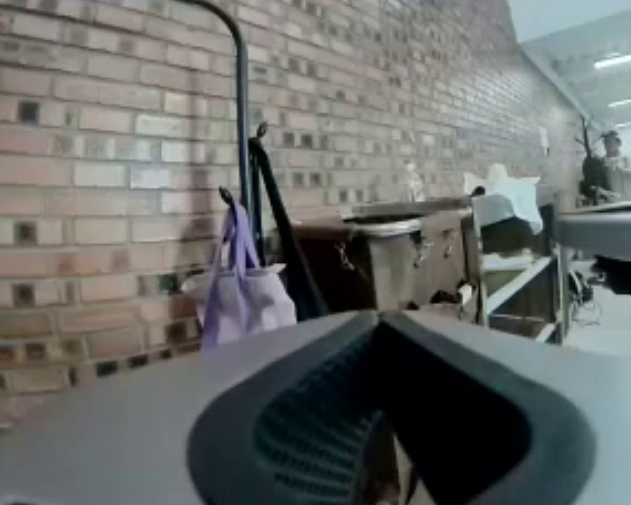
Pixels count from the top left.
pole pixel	<242, 114>
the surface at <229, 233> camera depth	67.2 cm.
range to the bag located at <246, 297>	64.4 cm.
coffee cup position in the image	Not in the image.
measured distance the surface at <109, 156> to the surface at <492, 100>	238.7 cm.
